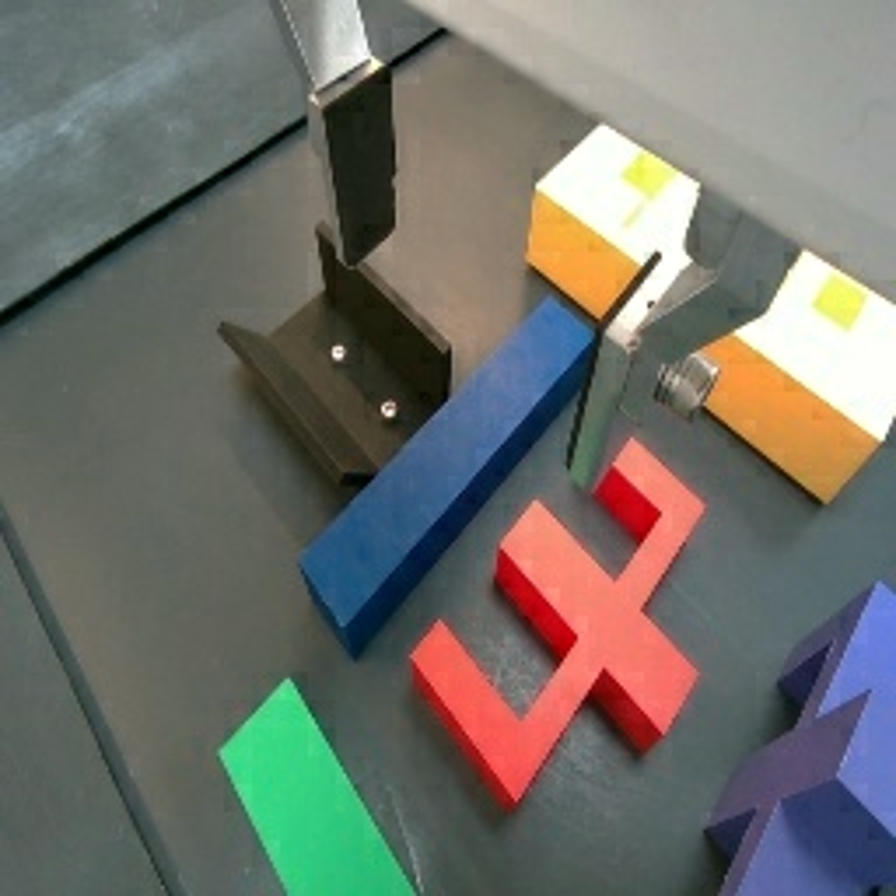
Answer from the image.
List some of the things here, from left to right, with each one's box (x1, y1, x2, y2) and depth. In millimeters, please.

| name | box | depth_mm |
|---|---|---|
| black metal bracket | [217, 224, 452, 486] | 361 |
| green block | [220, 679, 413, 896] | 222 |
| blue rectangular block | [301, 298, 595, 654] | 275 |
| red block | [410, 441, 704, 808] | 260 |
| orange and white block | [528, 126, 896, 500] | 299 |
| purple block | [707, 584, 896, 896] | 187 |
| green block | [812, 273, 868, 329] | 327 |

